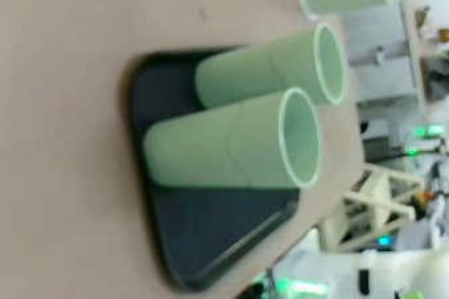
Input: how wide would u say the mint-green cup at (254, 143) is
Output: about 72 mm
